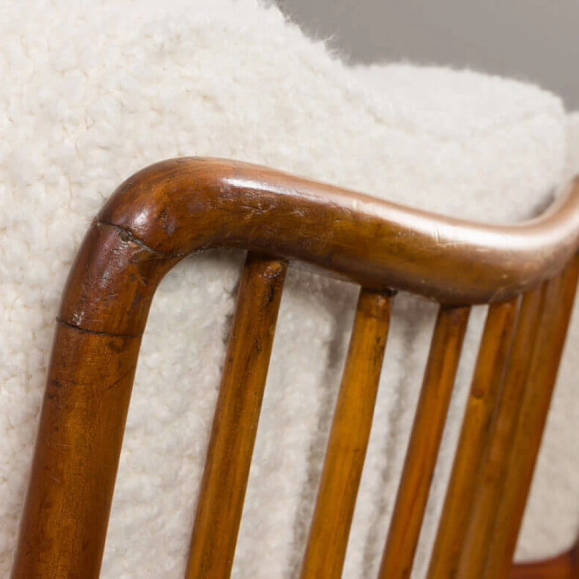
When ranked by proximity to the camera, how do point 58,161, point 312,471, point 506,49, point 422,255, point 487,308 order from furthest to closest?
1. point 506,49
2. point 487,308
3. point 312,471
4. point 422,255
5. point 58,161

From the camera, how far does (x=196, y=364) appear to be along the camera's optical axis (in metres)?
0.28

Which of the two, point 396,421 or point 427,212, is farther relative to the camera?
point 396,421

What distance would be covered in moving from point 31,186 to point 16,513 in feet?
0.43

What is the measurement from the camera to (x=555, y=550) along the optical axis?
745 mm

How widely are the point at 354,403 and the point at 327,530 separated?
0.21 feet

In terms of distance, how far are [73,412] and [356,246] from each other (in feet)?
0.42

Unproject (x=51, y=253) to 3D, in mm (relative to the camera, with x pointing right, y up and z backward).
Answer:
(-88, 13, -239)

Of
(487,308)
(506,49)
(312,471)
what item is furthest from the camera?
(506,49)

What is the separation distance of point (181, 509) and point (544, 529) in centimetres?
60

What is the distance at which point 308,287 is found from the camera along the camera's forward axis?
325 millimetres

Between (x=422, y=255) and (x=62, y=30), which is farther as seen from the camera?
(x=422, y=255)

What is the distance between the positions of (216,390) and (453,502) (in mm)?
197

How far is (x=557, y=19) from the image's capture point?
108 cm

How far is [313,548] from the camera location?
12.3 inches

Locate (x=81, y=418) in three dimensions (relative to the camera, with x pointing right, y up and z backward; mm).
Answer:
(-70, -44, -220)

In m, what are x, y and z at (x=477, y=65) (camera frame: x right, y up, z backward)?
(0.34, 0.41, -1.16)

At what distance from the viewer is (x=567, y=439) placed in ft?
2.38

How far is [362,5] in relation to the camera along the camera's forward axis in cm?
114

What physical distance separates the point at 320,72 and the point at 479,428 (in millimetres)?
240

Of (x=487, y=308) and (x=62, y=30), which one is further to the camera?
(x=487, y=308)

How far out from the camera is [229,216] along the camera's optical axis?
0.23 metres

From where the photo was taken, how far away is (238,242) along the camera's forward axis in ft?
0.80
